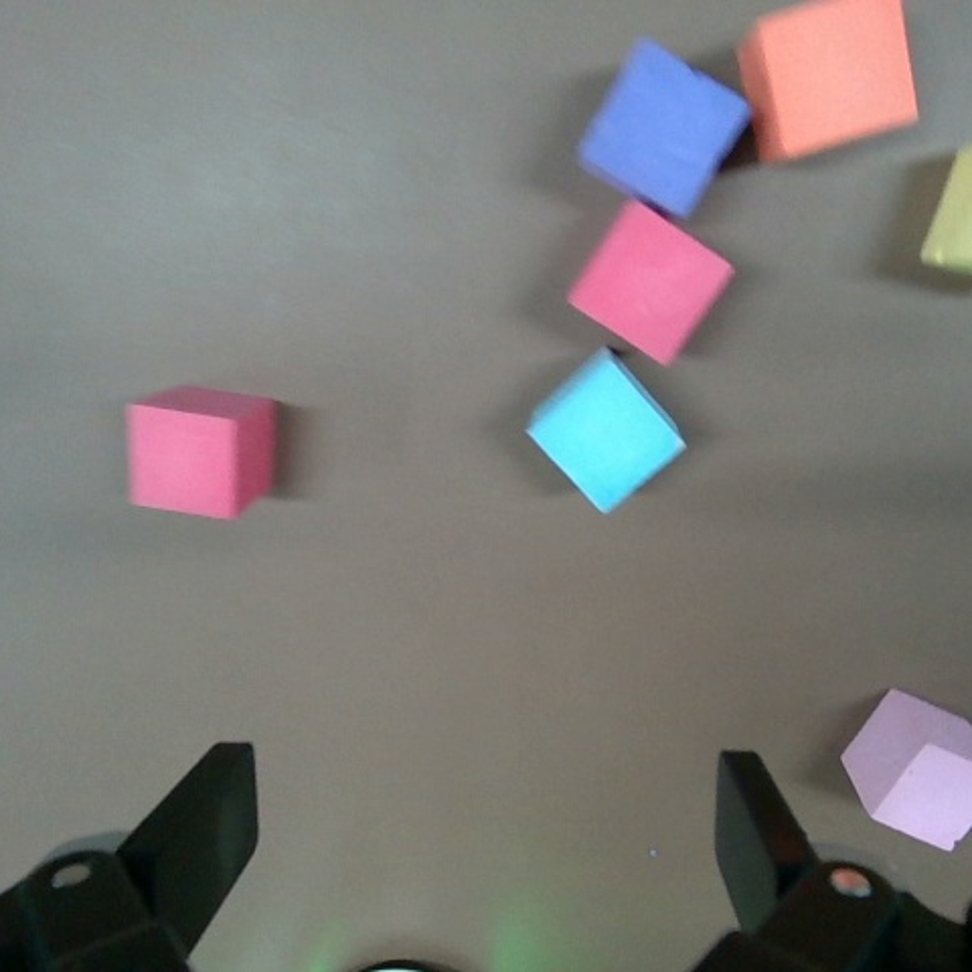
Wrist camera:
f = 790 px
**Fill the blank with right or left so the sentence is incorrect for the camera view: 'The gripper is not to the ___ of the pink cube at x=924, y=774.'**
Left.

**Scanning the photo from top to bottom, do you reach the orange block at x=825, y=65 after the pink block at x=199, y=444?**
No.

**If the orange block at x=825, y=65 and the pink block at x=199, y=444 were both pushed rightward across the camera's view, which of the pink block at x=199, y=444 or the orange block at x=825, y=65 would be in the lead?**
The orange block.

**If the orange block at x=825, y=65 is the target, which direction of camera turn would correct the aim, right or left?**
Right.

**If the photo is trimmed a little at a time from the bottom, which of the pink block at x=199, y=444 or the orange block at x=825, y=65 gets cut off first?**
The pink block.

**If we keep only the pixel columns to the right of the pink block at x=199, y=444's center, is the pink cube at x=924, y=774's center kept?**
Yes.

